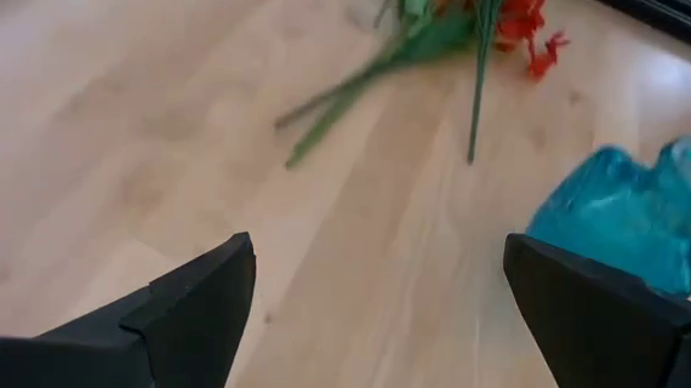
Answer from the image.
Sideways move to line up with the blue vase at pixel [629, 215], please.

13.2 cm to the right

What distance separates the blue vase at pixel [629, 215] from the camera?

19.3 cm

